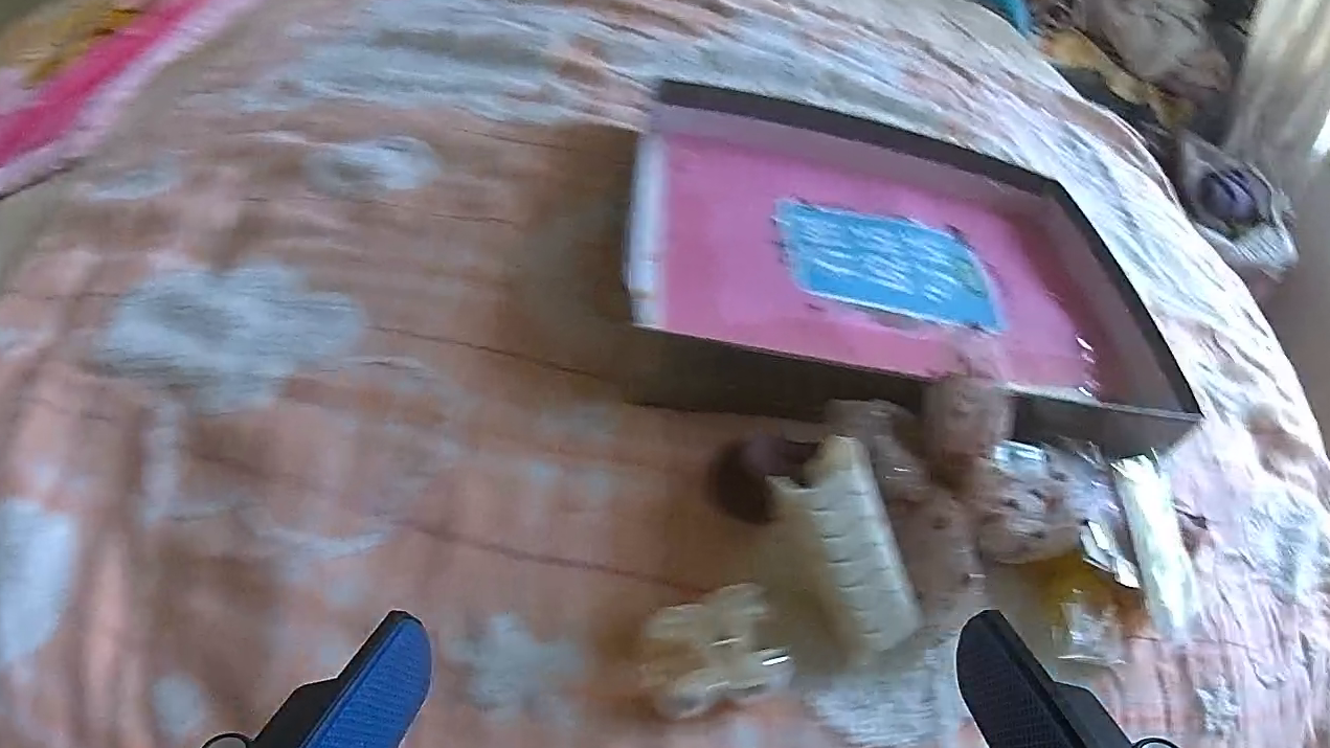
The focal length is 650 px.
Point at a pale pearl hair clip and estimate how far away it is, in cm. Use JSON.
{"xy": [717, 657], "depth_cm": 18.4}
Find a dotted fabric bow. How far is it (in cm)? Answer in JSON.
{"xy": [1032, 510], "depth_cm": 21.8}
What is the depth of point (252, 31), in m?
0.406
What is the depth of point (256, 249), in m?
0.256
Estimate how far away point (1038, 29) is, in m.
1.199
